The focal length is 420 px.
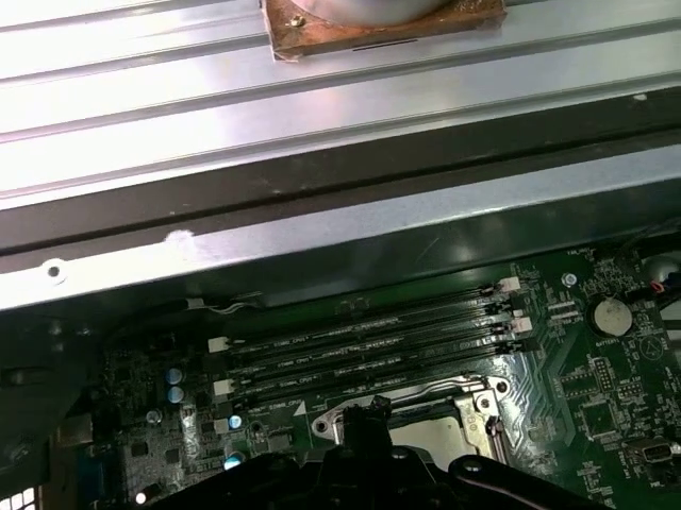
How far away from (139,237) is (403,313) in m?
0.166

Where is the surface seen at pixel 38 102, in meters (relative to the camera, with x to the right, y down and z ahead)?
(-0.192, -0.102, 0.267)

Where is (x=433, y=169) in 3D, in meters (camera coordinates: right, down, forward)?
(0.018, -0.017, 0.081)

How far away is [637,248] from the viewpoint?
0.248m

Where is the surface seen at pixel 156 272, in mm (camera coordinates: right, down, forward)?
(-33, 2, 76)

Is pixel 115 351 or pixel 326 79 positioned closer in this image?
pixel 115 351

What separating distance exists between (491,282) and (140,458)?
201 millimetres

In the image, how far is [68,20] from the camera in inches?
11.20

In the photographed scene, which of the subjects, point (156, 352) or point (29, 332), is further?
point (156, 352)

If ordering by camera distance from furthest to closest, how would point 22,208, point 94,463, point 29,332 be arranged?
point 94,463, point 29,332, point 22,208

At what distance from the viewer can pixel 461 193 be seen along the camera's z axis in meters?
0.080

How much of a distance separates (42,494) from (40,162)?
0.620ft

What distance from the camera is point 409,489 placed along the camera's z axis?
4.04 inches

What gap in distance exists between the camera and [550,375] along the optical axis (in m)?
0.219

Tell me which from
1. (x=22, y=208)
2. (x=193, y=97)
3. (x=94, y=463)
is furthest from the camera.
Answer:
(x=193, y=97)

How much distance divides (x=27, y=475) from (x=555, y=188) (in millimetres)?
213

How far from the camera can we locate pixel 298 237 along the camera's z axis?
0.256ft

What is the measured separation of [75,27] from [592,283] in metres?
0.365

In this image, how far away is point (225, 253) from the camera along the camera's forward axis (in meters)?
0.077

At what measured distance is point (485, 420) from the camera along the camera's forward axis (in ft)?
0.684

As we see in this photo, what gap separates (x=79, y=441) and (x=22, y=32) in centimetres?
27.2

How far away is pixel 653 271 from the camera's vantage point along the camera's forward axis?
246 millimetres

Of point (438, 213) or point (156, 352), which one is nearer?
point (438, 213)
